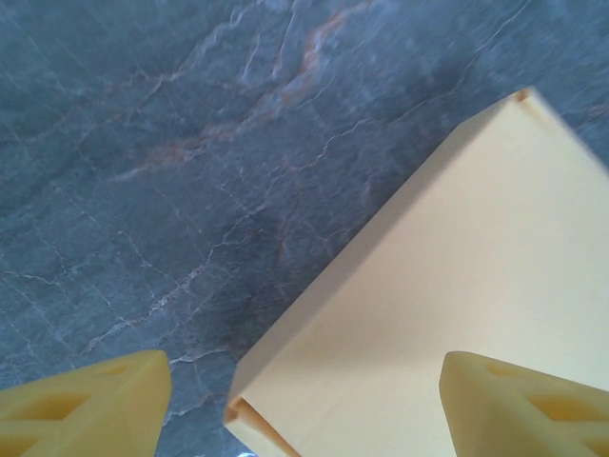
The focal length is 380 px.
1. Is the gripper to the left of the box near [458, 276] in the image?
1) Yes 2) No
1) Yes
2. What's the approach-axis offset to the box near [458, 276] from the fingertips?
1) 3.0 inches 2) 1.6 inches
2) 1.6 inches
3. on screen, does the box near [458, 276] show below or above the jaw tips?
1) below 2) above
2) above
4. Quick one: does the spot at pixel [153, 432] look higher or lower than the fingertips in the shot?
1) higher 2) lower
2) lower
